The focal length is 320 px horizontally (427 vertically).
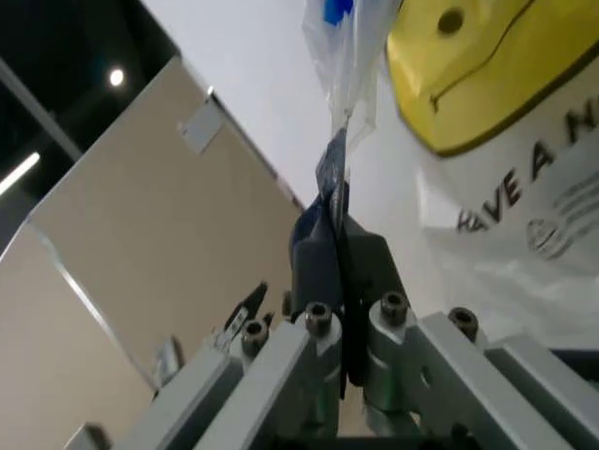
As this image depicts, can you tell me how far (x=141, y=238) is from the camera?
2.136 metres

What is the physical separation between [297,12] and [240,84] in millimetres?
332

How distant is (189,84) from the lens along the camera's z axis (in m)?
2.305

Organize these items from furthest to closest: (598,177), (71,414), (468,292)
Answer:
(71,414) > (468,292) > (598,177)

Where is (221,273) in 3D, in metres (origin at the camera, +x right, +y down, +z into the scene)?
(-0.541, 0.253, 2.198)

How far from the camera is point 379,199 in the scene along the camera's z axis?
0.692 meters

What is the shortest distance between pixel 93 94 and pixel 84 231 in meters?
2.561

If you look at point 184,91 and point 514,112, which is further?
point 184,91

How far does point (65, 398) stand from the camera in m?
2.009

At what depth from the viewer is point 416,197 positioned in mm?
595

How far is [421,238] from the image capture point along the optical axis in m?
0.651

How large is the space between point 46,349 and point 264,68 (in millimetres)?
2213

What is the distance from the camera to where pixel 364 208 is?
29.77 inches

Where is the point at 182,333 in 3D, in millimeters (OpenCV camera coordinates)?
(-787, 545, 2106)

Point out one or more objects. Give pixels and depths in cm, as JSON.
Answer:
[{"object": "garbage bag", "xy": [497, 108], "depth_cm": 33.4}]

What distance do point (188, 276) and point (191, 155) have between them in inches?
25.41

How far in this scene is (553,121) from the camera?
0.967ft

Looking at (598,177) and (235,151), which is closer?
(598,177)
